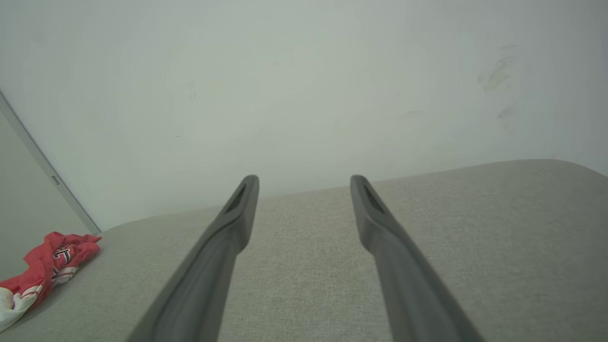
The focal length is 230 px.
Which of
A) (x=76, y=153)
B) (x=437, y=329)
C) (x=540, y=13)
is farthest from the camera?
(x=76, y=153)

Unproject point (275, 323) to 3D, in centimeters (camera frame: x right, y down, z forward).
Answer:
(-2.9, 16.3, 24.0)

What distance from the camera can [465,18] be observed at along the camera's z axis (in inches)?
18.11

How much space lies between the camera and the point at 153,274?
367mm

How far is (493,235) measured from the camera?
10.35 inches

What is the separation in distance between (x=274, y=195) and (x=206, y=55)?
1.405ft

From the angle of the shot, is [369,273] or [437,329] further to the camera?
[369,273]

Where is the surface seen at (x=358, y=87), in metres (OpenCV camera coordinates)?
(0.133, -0.197, 0.553)

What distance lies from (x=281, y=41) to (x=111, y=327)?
60.2cm

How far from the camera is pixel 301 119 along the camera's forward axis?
61.0 centimetres

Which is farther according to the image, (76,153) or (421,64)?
(76,153)

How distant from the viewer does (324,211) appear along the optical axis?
396 millimetres

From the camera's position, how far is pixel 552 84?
481mm

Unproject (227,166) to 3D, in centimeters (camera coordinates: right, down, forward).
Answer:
(-23.2, -1.0, 71.1)

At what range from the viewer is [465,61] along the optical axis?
1.615ft

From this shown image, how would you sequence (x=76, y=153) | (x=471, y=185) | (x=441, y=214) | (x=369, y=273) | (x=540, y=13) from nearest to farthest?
(x=369, y=273) → (x=441, y=214) → (x=471, y=185) → (x=540, y=13) → (x=76, y=153)

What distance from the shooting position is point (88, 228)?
936mm

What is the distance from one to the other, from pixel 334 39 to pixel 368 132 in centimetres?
23.4

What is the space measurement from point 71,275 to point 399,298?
0.633m

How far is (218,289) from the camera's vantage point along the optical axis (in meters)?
0.066

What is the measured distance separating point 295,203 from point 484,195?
310 mm

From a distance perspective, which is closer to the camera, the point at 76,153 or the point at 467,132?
the point at 467,132

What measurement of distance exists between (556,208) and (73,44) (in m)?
1.116
